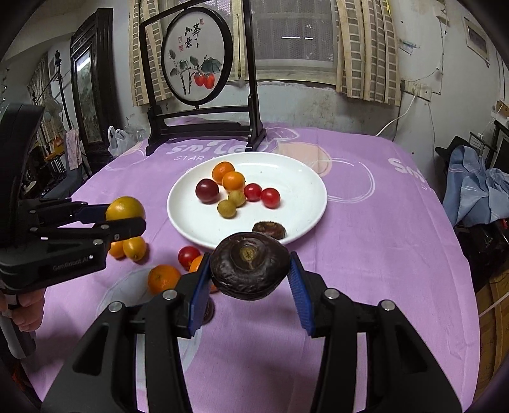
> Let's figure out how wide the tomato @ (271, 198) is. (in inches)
1.2 in
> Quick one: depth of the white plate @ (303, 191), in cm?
It's roughly 32.5 cm from the lens.
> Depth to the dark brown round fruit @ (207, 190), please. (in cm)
30.6 cm from the camera.
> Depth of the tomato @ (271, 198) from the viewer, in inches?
11.6 in, roughly.
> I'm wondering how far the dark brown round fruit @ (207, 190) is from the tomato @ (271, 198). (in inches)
Somewhere around 4.0 in.
